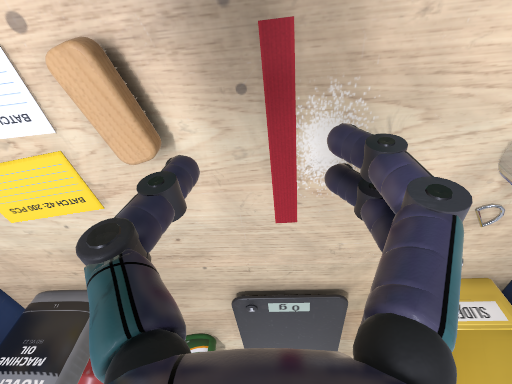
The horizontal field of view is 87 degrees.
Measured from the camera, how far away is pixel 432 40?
193mm

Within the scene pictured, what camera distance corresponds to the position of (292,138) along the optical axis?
244mm

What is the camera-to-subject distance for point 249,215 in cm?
30.8

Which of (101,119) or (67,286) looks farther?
(67,286)

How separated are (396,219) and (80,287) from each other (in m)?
0.491

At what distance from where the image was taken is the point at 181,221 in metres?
0.318

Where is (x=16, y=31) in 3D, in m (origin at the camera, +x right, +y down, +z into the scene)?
(-0.176, -0.118, 0.199)

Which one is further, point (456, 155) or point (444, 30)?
point (456, 155)

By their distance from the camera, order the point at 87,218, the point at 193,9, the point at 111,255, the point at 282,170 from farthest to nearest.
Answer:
the point at 87,218
the point at 282,170
the point at 193,9
the point at 111,255

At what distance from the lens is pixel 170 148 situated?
25.7 cm

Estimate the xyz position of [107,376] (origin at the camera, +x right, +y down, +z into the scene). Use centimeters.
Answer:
(-2.3, 2.9, 4.3)

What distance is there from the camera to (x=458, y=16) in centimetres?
18.4

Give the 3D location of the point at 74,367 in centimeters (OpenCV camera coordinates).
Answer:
(-23.6, 22.8, 35.2)

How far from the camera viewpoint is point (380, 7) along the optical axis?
0.182 m

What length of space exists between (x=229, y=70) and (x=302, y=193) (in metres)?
0.140

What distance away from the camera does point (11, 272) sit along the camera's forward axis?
1.307 ft

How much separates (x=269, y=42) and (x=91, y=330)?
0.665 ft

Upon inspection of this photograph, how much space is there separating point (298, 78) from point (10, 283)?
51.4 cm

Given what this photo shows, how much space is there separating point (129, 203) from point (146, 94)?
0.590 ft

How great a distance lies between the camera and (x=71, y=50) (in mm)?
174

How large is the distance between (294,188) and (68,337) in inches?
14.21

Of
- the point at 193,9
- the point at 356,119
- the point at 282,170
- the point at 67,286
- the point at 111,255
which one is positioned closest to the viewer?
the point at 111,255
